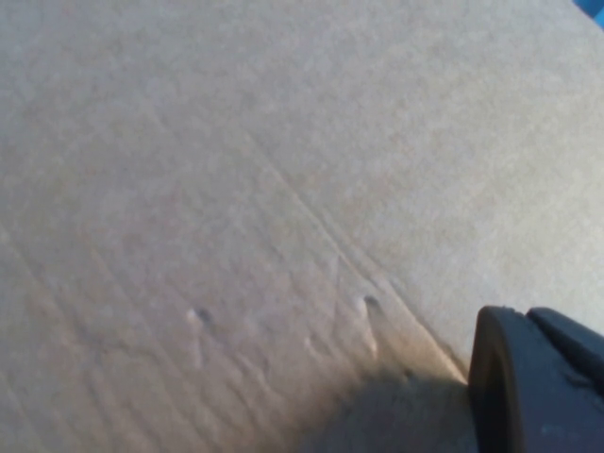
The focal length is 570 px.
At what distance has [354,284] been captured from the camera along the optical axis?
0.13 meters

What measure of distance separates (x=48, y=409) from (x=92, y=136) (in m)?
0.06

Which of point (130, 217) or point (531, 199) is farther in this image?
point (531, 199)

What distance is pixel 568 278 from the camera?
153 mm

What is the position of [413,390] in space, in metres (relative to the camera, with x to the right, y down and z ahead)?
(0.025, 0.033, 0.123)

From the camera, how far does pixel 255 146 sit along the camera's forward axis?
14.2 centimetres

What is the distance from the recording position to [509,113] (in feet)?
0.59

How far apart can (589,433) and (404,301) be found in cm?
6.1

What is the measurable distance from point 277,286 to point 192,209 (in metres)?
0.03

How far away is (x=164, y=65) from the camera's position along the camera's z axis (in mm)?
146

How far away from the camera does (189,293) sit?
0.12 meters

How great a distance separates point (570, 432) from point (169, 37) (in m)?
0.13

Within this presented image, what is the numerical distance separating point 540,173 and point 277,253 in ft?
0.29

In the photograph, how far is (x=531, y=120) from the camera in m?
0.18

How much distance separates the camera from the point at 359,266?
13.4 centimetres

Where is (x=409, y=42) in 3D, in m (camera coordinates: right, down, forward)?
(0.035, -0.060, 0.180)

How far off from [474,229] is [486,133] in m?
0.04

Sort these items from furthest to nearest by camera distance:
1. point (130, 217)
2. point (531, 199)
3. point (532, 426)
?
point (531, 199), point (130, 217), point (532, 426)

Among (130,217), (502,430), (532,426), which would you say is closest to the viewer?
(532,426)

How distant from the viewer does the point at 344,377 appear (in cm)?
12.0

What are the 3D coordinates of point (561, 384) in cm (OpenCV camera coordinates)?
(4.0, 2.3, 8.7)

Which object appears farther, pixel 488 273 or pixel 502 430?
pixel 488 273

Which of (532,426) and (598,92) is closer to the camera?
(532,426)
